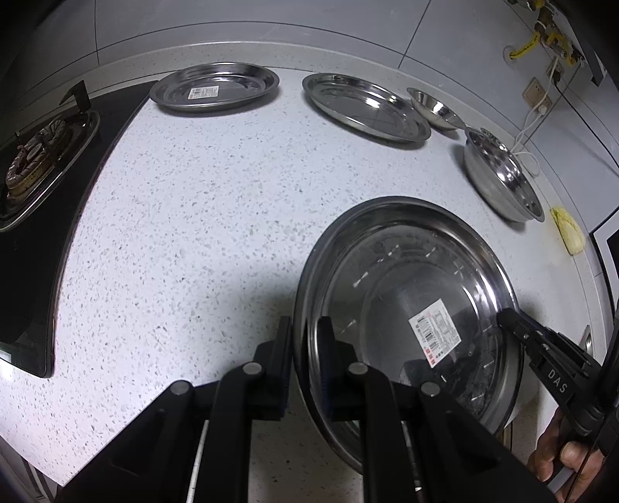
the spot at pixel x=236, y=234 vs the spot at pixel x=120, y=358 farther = The spot at pixel x=236, y=234.
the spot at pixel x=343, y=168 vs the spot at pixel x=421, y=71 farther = The spot at pixel x=421, y=71.
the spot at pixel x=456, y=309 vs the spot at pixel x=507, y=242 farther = The spot at pixel x=507, y=242.
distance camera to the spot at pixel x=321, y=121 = 23cm.
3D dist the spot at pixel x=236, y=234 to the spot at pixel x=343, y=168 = 11cm.
